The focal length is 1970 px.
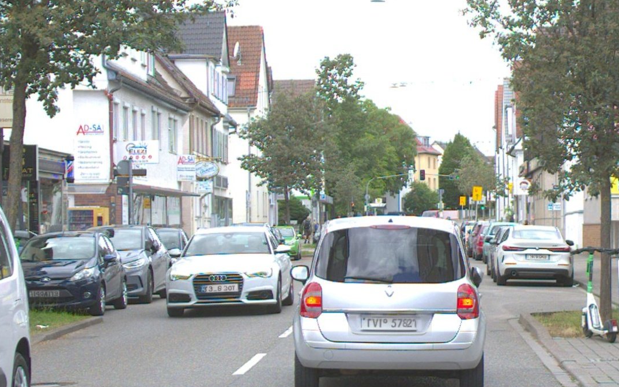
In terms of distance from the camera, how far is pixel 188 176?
73.4 meters

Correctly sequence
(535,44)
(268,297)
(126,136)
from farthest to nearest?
(126,136), (268,297), (535,44)

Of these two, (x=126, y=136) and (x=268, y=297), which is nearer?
(x=268, y=297)

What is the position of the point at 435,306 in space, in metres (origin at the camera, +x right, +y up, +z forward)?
(1.04, -0.92, 16.23)

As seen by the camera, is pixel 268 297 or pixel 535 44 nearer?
pixel 535 44

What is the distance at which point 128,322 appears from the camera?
30.9 meters

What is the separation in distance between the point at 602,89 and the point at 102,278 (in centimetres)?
966

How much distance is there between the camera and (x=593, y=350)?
23.2 metres

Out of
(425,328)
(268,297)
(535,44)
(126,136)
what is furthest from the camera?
(126,136)

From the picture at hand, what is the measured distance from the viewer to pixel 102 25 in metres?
28.0

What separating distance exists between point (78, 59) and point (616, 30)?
7.81m

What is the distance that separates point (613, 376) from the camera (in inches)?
774

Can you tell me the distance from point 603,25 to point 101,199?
34.3 meters

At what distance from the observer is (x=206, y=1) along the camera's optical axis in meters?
29.5

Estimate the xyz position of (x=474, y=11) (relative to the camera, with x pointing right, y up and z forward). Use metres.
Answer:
(2.39, 2.61, 28.63)

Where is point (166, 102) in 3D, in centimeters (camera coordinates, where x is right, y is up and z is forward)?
(-497, 312, 6886)

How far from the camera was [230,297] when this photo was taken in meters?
32.4

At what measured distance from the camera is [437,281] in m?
16.2

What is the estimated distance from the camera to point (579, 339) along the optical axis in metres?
25.2

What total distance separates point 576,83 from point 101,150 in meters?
33.6

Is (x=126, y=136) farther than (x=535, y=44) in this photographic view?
Yes

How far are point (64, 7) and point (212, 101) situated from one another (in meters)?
51.5

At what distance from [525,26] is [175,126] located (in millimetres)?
43586
